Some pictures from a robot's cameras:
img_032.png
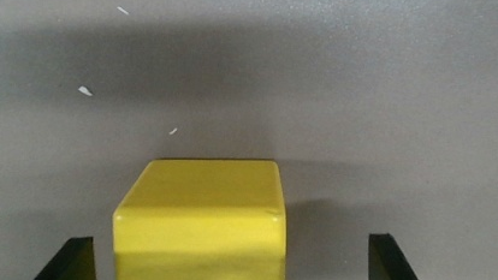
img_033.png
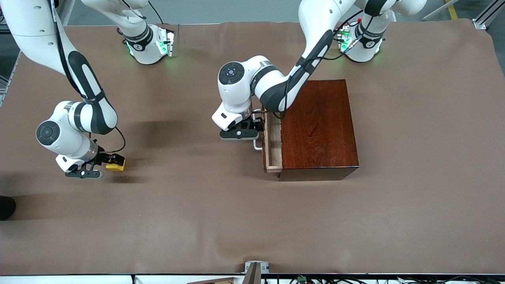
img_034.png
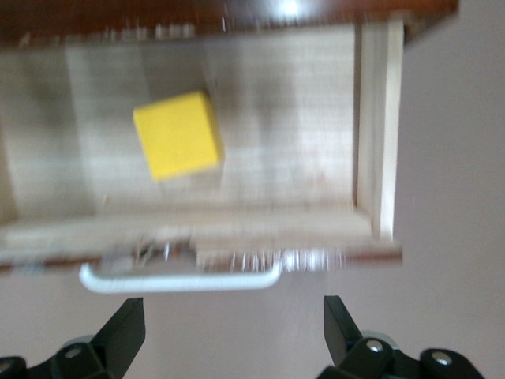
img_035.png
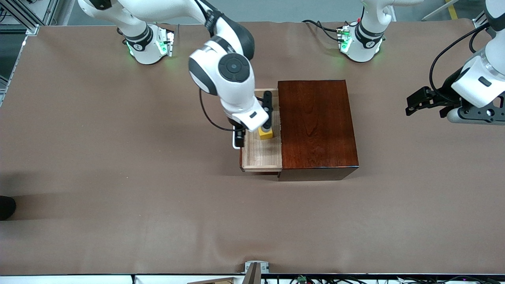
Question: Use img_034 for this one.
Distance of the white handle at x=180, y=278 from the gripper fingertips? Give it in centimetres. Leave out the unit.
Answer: 10.3

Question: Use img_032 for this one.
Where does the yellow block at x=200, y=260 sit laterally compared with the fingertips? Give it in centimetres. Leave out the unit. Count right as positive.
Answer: -0.7

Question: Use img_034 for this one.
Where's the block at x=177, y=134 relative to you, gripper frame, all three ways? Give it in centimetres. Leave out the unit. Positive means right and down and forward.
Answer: [-4.1, -9.2, 5.6]

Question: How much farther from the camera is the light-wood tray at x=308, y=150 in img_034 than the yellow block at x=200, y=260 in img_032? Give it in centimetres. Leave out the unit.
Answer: 13.4

